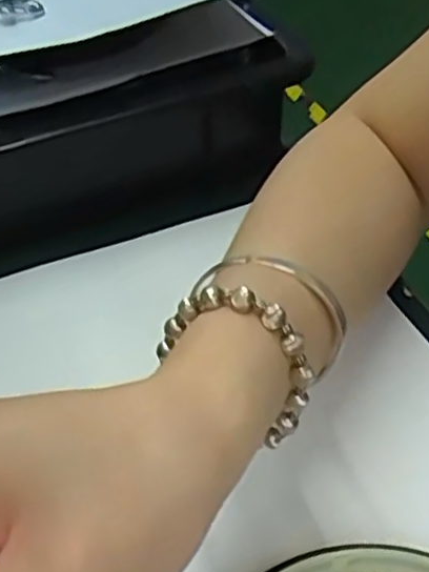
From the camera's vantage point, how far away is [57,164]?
0.39 meters

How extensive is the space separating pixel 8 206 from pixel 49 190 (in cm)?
2.7

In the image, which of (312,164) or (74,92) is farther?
(74,92)

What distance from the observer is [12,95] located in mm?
395

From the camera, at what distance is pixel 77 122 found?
370mm

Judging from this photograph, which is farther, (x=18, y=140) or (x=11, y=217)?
(x=11, y=217)

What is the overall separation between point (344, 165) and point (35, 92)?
0.19 meters

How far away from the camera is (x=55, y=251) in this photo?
1.318ft

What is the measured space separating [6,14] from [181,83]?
10.0 cm

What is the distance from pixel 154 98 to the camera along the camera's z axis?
0.38m

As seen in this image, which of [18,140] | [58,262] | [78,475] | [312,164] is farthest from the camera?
[58,262]

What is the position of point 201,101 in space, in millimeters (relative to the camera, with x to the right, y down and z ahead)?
(-7, -101, 392)

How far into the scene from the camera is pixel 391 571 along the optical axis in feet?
0.80

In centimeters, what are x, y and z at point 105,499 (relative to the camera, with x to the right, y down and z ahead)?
(-2.3, 4.6, 15.2)

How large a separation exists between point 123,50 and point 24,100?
0.240ft

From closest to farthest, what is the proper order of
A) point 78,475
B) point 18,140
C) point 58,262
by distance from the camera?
point 78,475 < point 18,140 < point 58,262

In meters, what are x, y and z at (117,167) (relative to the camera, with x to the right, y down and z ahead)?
(-0.058, -0.071, 0.423)

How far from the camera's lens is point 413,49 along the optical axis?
0.32m

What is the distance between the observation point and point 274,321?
0.22 metres

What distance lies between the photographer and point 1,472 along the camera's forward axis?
147 millimetres

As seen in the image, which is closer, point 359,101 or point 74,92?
point 359,101

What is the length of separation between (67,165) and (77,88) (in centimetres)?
4.3

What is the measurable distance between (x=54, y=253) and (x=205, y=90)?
12.4 centimetres
